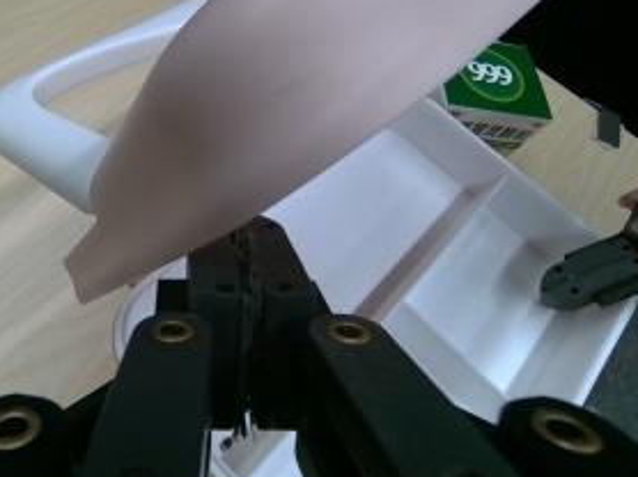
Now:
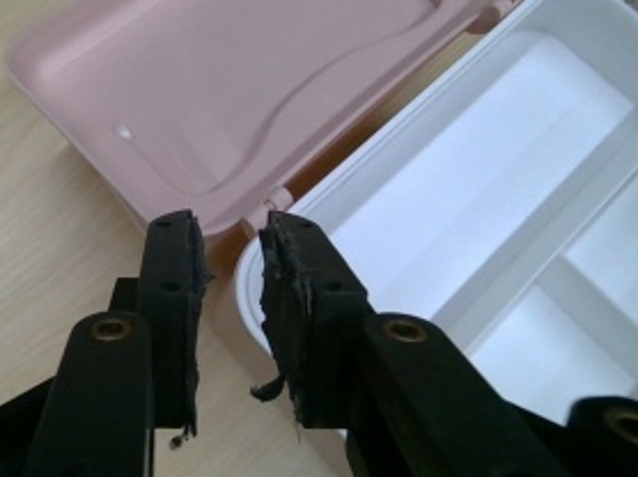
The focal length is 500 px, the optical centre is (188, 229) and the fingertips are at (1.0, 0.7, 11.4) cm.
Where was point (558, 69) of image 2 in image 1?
[401, 158]
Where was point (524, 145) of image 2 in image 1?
[379, 218]
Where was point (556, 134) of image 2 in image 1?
[405, 209]
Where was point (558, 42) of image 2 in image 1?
[400, 137]
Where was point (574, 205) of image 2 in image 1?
[423, 268]
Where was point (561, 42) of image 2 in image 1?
[404, 138]
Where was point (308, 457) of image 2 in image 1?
out of view
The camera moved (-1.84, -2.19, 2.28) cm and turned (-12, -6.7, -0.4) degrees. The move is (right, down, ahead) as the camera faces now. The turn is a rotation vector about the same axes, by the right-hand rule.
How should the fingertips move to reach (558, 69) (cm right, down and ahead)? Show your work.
In image 1: (401, 158)
Lens distortion: small
With the camera's turn undone = (401, 158) rotated by (12, 6.7, 0.4) degrees = (490, 40)
Disparity in x = 490 - 558 = -68 px
Pixels from centre = 490 - 188 = 302 px
Depth = (focal length * move right - pixels from centre * move ahead) / disparity = (500 * (-1.84) - 302 * 2.28) / (-68) = (-920 - 688.56) / (-68) = -1608.56 / (-68) = 23.7 cm
Right of the camera ≈ 17.8 cm
Down from the camera ≈ -7.7 cm
Offset = (right, down, depth) - fingertips = (17.8, -7.7, 23.7) - (1.0, 0.7, 11.4) = (16.8, -8.4, 12.3) cm
Would the fingertips close on that exact spot? no
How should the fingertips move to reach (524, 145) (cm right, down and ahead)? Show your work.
In image 1: (379, 218)
Lens distortion: small
With the camera's turn undone = (379, 218) rotated by (12, 6.7, 0.4) degrees = (457, 109)
Disparity in x = 457 - 524 = -67 px
Pixels from centre = 457 - 188 = 269 px
Depth = (focal length * move right - pixels from centre * move ahead) / disparity = (500 * (-1.84) - 269 * 2.28) / (-67) = (-920 - 613.32) / (-67) = -1533.32 / (-67) = 22.9 cm
Right of the camera ≈ 15.6 cm
Down from the camera ≈ -3.9 cm
Offset = (right, down, depth) - fingertips = (15.6, -3.9, 22.9) - (1.0, 0.7, 11.4) = (14.6, -4.6, 11.5) cm
Would the fingertips close on that exact spot? no
